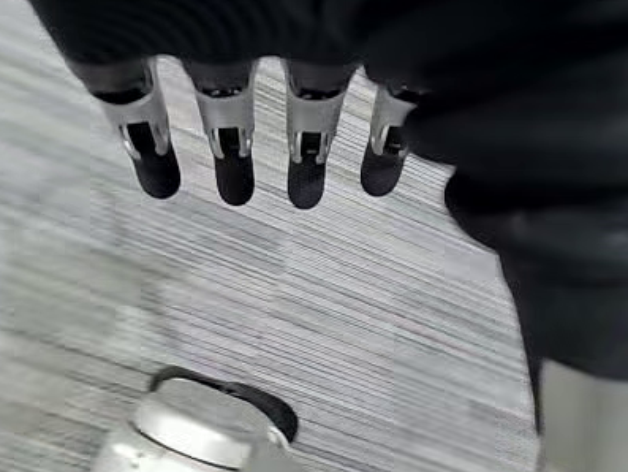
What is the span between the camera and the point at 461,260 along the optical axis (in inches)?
28.00

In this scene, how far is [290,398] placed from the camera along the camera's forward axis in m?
0.598

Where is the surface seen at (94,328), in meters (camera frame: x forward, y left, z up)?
(0.558, 0.255, -0.107)

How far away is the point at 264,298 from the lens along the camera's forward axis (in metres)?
0.622

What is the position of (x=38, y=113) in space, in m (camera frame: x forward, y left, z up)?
(0.607, 0.327, 0.143)

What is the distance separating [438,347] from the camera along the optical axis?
2.192 feet

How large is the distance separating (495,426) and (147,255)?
51.7cm

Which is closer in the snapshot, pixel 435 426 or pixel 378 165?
pixel 378 165

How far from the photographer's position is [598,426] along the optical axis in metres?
0.065

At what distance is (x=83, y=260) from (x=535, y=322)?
59.3cm

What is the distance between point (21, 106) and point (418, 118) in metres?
0.659

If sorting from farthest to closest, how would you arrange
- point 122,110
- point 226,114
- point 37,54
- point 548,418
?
point 37,54 > point 226,114 > point 122,110 > point 548,418

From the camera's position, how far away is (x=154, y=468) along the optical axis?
0.807 ft

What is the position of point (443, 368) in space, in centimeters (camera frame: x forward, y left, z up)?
(66.3, -17.7, -18.1)

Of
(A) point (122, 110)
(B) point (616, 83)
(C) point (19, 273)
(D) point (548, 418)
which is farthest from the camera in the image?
(C) point (19, 273)

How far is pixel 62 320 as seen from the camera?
21.71 inches

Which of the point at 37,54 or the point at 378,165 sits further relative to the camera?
the point at 37,54

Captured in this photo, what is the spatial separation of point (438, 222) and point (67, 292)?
0.494 m

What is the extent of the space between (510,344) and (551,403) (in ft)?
2.261

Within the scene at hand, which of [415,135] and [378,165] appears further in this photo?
[378,165]

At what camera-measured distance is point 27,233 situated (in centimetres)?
56.7

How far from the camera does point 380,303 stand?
66.3 cm

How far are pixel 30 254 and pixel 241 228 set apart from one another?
0.244 metres
